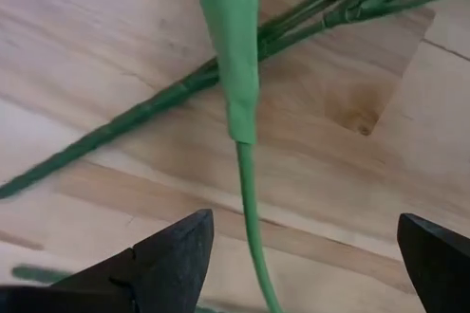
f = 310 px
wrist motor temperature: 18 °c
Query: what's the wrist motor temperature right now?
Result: the wrist motor is at 18 °c.
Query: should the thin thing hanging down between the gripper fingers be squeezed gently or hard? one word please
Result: gently
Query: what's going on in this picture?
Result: a black gripper is over a pale wood surface with some green stem-like pieces, one of them running down between its fingers.
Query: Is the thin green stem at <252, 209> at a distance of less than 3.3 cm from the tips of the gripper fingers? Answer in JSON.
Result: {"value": true}
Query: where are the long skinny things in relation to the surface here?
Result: the green stems are on top of a light wooden surface.
